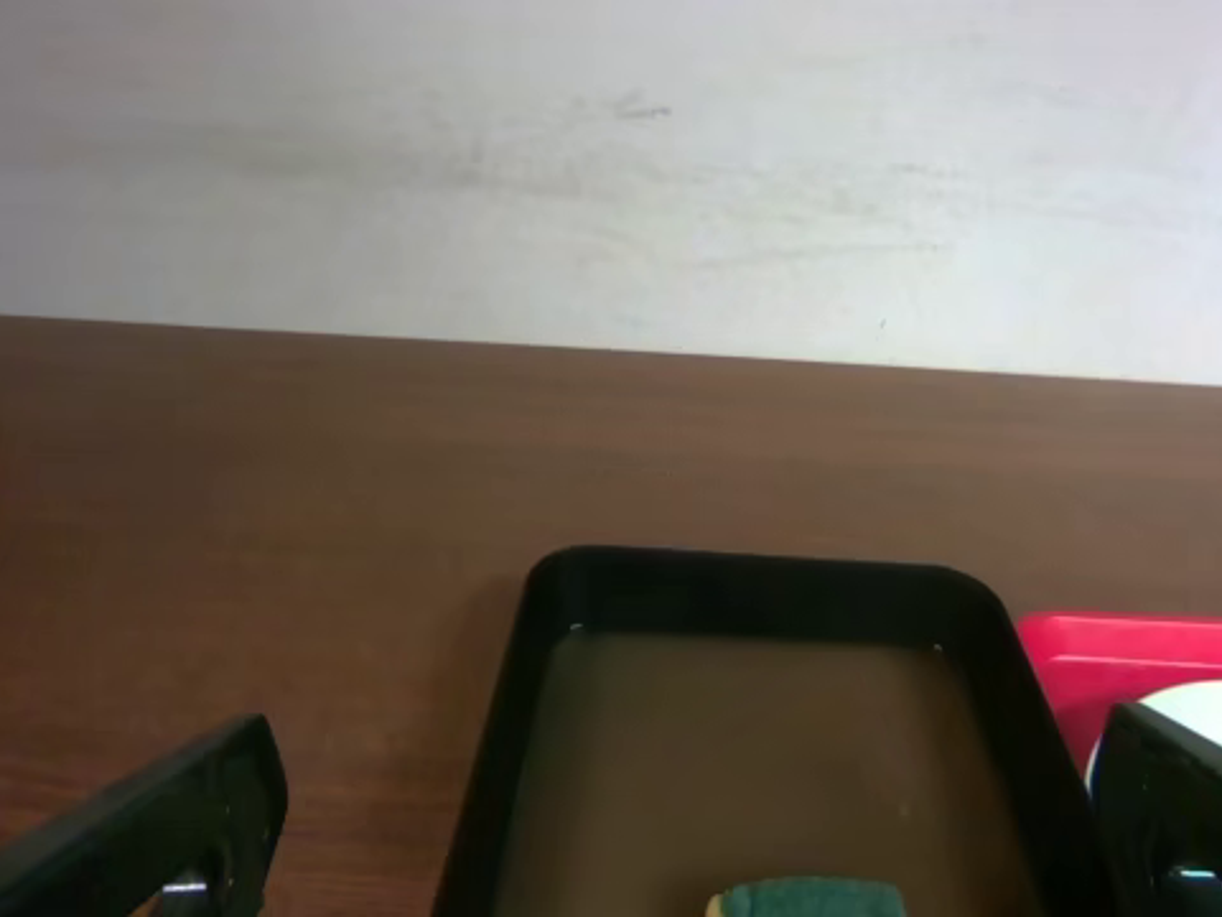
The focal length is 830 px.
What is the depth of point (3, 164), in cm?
56.3
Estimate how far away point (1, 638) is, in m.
0.315
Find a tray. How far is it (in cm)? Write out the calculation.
Position in the image: (701, 765)
Edges: (484, 732), (1057, 732)
Apparent size = 1057 - 484 = 573 px
True size ~ 18.7 cm
Distance from the camera = focal length * true size / apparent size = 830 * 18.7 / 573 = 27.1 cm
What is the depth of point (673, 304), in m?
0.609
